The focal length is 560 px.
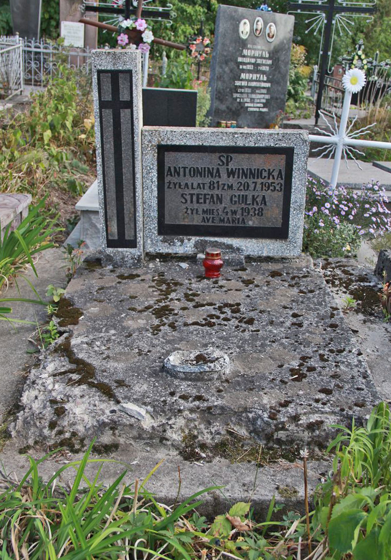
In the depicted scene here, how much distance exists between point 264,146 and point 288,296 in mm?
1028

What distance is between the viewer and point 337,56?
2395 centimetres

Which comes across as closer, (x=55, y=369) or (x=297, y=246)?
(x=55, y=369)

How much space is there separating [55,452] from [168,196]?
2067 millimetres

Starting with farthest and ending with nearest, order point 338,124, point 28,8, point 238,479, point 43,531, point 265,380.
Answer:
1. point 28,8
2. point 338,124
3. point 265,380
4. point 238,479
5. point 43,531

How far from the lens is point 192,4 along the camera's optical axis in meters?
21.0

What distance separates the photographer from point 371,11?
11.1 metres

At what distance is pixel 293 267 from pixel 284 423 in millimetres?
1682

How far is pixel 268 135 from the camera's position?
11.9 ft

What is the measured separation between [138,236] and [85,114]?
453 cm

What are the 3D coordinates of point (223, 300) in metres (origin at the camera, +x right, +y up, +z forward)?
(0.17, -0.12, 3.29)

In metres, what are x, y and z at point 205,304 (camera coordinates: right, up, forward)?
(0.06, -0.14, 3.23)

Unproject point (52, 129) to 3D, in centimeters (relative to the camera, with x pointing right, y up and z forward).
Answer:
(-172, 181, 670)

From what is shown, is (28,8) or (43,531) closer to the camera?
(43,531)

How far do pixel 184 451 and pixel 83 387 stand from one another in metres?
0.54

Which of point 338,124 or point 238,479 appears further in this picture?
point 338,124

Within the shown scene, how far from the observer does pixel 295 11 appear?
35.4ft

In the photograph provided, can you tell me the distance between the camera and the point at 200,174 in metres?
3.73

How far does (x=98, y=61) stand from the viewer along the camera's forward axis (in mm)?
3367

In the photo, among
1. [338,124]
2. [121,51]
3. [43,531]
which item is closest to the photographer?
[43,531]

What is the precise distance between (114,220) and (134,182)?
0.94 ft

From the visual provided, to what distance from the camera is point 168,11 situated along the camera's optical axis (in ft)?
33.8

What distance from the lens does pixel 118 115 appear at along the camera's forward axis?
3.49 metres
